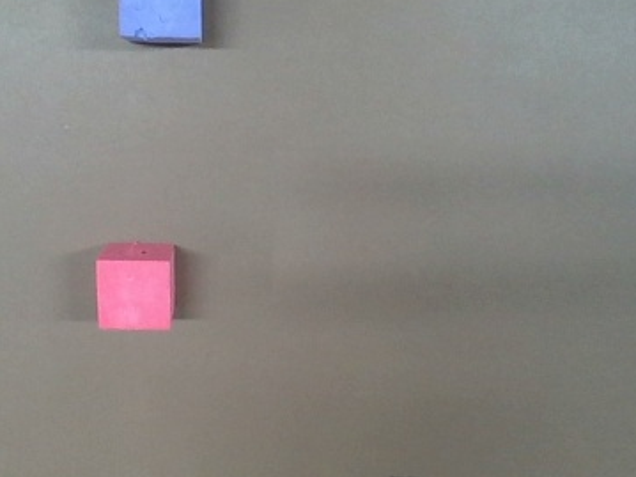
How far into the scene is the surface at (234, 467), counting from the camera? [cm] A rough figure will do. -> Roughly 65 cm
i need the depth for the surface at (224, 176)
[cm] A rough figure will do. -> Roughly 59 cm
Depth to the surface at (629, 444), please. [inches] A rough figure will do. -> Roughly 28 in
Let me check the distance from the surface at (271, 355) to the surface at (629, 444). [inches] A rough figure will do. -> Roughly 14 in
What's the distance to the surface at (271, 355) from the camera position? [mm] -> Roughly 635 mm
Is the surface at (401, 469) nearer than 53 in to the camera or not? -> Yes
